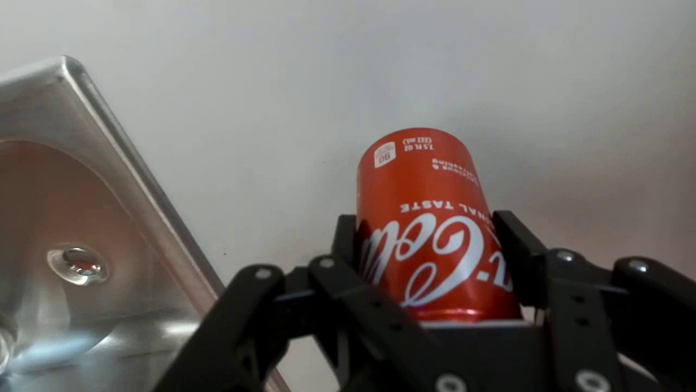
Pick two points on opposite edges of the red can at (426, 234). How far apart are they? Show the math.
Real span ≈ 5.0 cm
Edges: (359, 256), (489, 214)
Span in the image = √((489 − 359)² + (256 − 214)²) = 137 px
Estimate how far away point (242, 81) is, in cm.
21.8
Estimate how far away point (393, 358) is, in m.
0.076
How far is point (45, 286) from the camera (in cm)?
47.5
